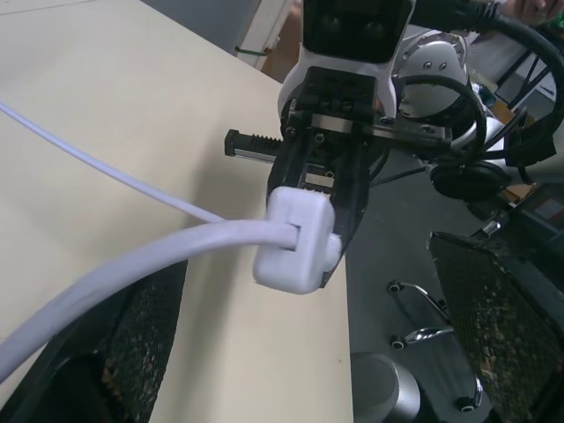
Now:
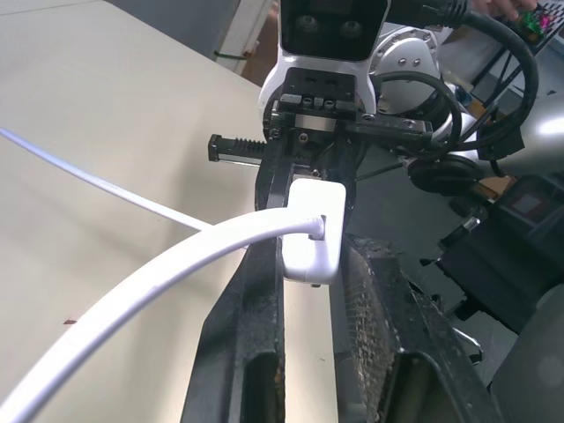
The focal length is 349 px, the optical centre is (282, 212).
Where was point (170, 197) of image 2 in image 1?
[186, 189]
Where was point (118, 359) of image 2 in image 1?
hidden
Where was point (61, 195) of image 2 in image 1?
[78, 183]
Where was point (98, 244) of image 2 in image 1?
[113, 234]
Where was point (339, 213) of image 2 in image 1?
moved
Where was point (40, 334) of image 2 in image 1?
hidden
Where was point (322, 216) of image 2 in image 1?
moved
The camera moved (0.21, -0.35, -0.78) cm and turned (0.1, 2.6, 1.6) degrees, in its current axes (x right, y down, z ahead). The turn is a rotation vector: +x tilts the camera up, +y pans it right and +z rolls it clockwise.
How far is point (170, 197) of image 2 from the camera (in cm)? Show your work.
Match in image 1: (186, 189)
Lens distortion: small
With the camera's turn undone = (186, 189) rotated by (-0.1, -2.6, -1.6) degrees = (168, 192)
Disparity in y = 192 - 197 = -5 px, too small to triangulate
Depth by eye: about 29.5 cm
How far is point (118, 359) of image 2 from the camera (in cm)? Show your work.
Match in image 1: hidden, so can't triangulate
Depth by eye: about 18.1 cm
